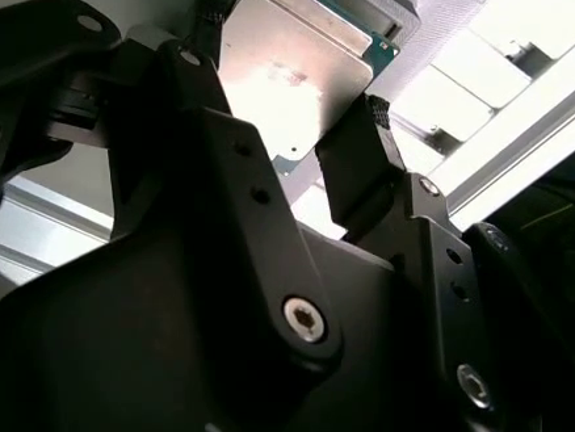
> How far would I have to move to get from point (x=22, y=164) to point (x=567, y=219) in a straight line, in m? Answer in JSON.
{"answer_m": 1.426}
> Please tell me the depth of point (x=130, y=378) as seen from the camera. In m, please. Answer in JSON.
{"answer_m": 0.060}
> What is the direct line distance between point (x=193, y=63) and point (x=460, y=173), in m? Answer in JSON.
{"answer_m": 0.133}
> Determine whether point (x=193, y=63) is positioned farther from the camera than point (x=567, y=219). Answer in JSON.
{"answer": false}
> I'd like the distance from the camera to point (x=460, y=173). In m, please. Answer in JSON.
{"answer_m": 0.210}
